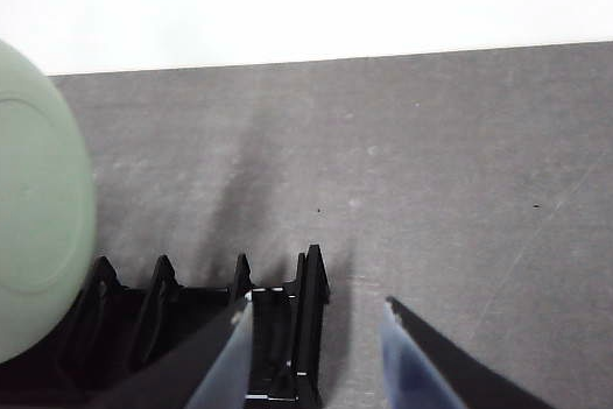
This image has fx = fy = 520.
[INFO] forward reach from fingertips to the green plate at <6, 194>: 17.1 cm.
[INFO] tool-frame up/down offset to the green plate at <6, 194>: 2.9 cm down.
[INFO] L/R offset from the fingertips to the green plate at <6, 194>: 17.9 cm left.
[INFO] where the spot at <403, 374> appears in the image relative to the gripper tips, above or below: Below.
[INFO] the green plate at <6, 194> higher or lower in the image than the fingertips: Higher.
